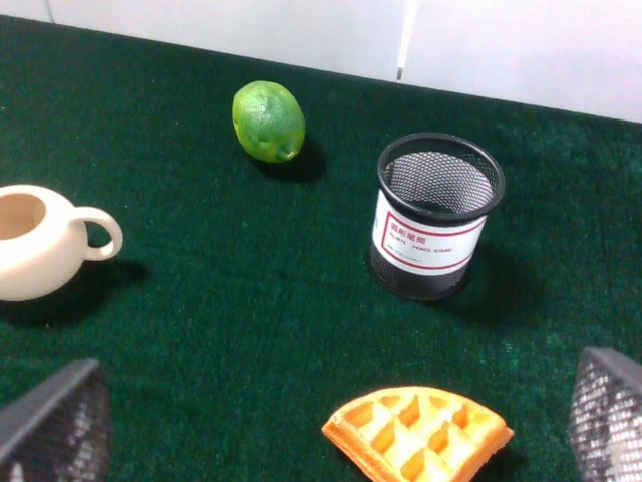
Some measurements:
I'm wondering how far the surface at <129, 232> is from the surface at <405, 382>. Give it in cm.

24.9

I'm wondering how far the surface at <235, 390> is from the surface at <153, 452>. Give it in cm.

6.3

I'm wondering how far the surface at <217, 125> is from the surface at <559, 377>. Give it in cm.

37.6

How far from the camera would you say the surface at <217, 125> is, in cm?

59.5

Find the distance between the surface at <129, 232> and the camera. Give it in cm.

49.6

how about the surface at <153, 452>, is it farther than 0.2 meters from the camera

yes

